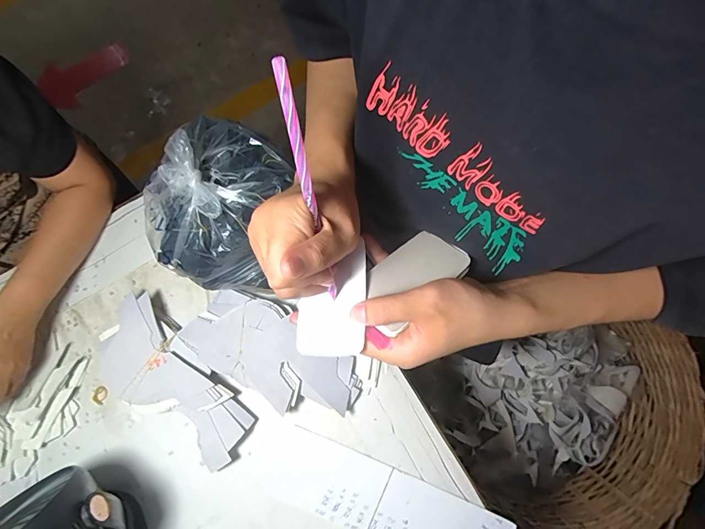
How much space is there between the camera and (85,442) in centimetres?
51.4

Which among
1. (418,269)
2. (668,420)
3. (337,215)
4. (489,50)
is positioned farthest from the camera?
(668,420)

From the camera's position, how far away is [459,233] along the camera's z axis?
31.0 centimetres

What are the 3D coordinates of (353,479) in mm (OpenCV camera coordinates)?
(1, 289, 497)

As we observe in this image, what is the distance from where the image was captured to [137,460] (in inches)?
19.96

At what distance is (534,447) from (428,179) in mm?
925

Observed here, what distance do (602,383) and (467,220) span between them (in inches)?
35.21

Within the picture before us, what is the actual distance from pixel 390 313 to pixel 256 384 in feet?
0.988

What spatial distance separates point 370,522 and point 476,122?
1.631 ft

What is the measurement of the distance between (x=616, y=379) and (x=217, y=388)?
98.6 cm

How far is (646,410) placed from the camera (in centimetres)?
91.6

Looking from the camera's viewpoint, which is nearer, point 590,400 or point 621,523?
point 621,523

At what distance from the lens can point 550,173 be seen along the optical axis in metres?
0.223

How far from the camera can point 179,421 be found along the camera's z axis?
1.688ft

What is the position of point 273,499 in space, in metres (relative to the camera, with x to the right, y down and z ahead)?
(-0.106, 0.314, 0.494)

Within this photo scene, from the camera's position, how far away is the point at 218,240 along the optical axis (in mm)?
434

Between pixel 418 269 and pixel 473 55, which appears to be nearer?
pixel 473 55

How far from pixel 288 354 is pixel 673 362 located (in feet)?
2.969

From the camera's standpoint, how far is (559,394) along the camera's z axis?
2.947ft

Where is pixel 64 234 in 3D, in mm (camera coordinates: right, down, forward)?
(-394, -41, 506)

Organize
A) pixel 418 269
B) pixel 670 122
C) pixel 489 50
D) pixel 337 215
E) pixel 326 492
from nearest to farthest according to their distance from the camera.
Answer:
pixel 670 122 → pixel 489 50 → pixel 337 215 → pixel 418 269 → pixel 326 492

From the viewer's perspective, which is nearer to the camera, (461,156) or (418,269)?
(461,156)

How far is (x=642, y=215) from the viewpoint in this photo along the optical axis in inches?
8.53
